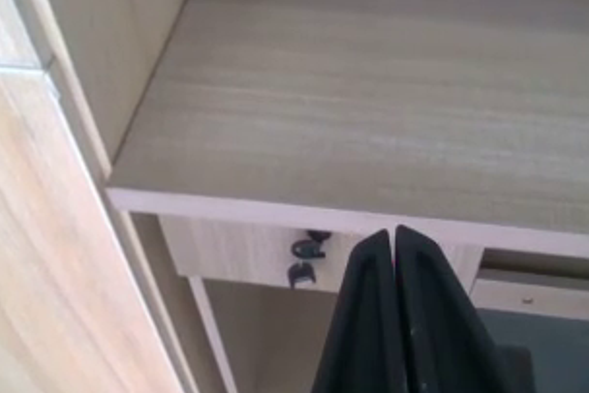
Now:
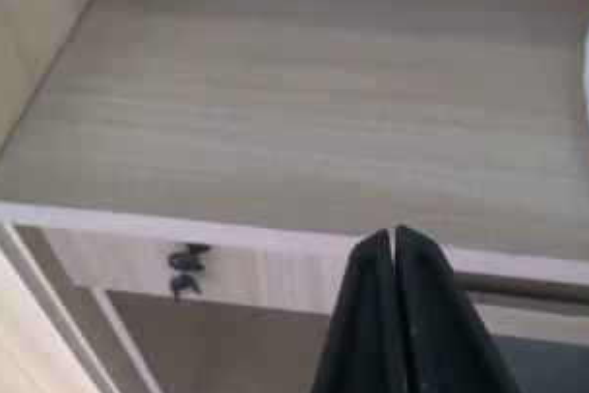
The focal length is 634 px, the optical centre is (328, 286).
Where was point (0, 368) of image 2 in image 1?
[82, 359]
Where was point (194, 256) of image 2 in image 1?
[318, 244]
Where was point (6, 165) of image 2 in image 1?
[130, 153]
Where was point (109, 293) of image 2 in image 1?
[206, 282]
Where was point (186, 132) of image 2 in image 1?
[306, 121]
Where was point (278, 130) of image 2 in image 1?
[396, 119]
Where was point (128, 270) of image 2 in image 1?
[239, 258]
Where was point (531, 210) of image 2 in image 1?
out of view
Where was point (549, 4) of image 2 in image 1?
out of view
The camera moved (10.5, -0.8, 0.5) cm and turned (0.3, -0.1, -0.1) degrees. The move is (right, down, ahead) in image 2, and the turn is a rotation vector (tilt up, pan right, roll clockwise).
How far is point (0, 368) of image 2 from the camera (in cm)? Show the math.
In image 1: (82, 359)
Lens distortion: small
With the camera's turn undone = (82, 359) rotated by (-0.3, 0.1, 0.1) degrees = (83, 362)
Disparity in x = 83 - 0 = 83 px
Pixels from centre = 83 - 328 = -245 px
Depth = (focal length * move right - pixels from centre * move ahead) / disparity = (634 * 10.5 - (-245) * 0.5) / 83 = (6657 - (-122.5)) / 83 = 6779.5 / 83 = 81.7 cm
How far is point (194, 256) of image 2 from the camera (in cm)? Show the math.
In image 1: (318, 244)
Lens distortion: small
With the camera's turn undone = (318, 244) rotated by (-0.3, 0.1, 0.1) degrees = (319, 247)
Disparity in x = 319 - 194 = 125 px
Pixels from centre = 319 - 328 = -9 px
Depth = (focal length * move right - pixels from centre * move ahead) / disparity = (634 * 10.5 - (-9) * 0.5) / 125 = (6657 - (-4.5)) / 125 = 6661.5 / 125 = 53.3 cm
